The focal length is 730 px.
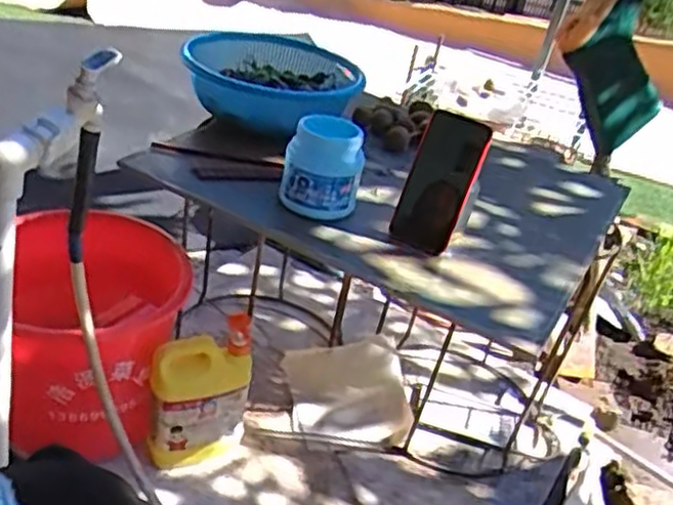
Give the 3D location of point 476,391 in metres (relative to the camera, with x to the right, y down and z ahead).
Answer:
(0.259, 0.259, 1.356)

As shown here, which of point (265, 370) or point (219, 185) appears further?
point (265, 370)

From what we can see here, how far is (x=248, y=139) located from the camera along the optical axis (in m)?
1.098

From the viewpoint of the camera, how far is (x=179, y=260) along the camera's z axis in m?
1.098

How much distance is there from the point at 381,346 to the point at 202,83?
51.0cm

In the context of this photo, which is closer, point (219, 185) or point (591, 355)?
point (219, 185)

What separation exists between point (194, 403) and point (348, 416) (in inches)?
12.49

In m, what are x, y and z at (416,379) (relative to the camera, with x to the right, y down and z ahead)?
(0.151, 0.242, 1.382)

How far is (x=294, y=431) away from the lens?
3.878 ft

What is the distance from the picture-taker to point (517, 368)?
57.34 inches

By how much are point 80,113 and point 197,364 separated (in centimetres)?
46.9

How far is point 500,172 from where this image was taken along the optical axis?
1.188 m

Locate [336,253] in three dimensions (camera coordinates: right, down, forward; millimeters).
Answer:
(-1, 2, 883)

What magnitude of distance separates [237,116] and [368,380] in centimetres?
48.8

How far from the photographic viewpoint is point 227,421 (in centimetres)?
105.9

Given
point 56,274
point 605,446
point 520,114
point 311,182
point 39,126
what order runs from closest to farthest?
point 39,126 < point 311,182 < point 56,274 < point 605,446 < point 520,114

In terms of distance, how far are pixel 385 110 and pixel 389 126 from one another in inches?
2.51

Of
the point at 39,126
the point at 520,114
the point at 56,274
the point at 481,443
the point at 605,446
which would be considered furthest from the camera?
the point at 520,114

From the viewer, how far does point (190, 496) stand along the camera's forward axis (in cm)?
102.8

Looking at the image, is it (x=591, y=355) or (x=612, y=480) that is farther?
(x=591, y=355)

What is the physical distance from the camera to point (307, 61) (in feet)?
4.012

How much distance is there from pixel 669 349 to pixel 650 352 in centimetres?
4.2

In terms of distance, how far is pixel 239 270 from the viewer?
1569mm
